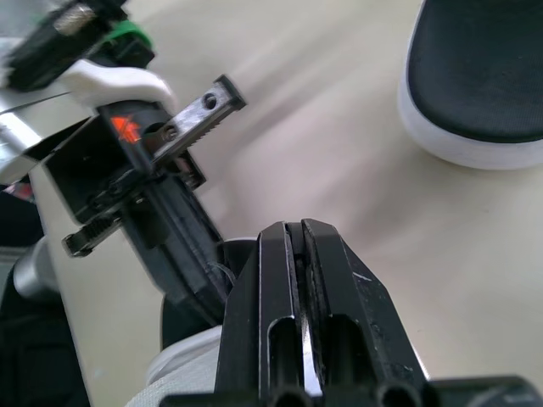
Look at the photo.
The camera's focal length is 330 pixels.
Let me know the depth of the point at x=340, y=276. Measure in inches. Its depth is about 2.7 inches.
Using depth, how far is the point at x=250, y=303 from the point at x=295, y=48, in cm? It comes to 16.9 centimetres.
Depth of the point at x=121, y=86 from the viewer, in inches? Around 5.0 inches.
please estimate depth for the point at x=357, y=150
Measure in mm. That's 158 millimetres.
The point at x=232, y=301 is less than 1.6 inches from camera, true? No.
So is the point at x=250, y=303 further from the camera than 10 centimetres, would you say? No.
